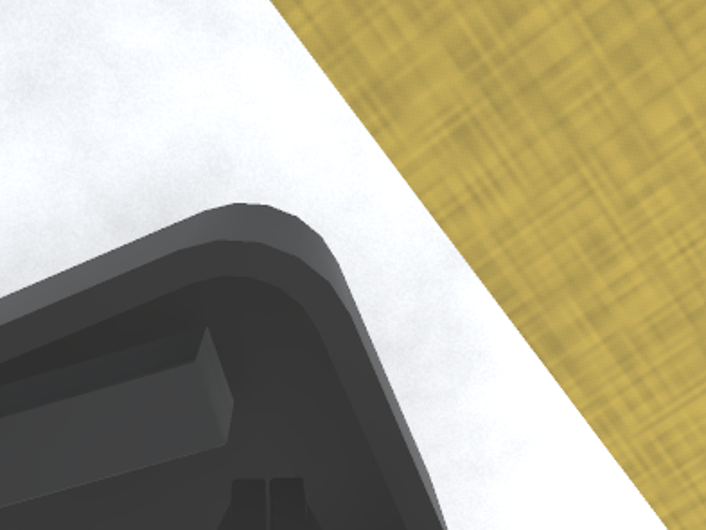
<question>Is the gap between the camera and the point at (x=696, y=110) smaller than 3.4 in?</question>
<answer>No</answer>
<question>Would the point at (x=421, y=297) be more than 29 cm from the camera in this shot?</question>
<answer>No</answer>
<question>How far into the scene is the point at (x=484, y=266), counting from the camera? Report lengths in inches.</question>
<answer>8.1 in</answer>
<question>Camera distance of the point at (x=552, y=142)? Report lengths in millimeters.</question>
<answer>200 mm</answer>
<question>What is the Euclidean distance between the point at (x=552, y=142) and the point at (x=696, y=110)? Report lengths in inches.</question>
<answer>1.5 in</answer>
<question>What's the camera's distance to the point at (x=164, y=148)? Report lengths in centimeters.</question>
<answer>19.1 cm</answer>
